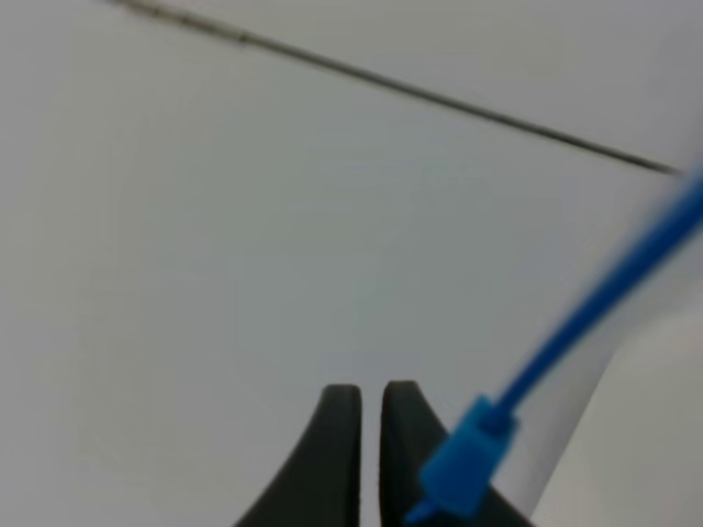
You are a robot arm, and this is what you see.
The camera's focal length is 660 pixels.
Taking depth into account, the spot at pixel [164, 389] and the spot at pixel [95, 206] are 10 cm apart.
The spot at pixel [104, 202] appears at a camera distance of 33 cm.
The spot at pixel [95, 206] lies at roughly 33 cm from the camera.
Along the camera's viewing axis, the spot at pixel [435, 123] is 32 cm out.
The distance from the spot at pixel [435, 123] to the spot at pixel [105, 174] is 16 cm.
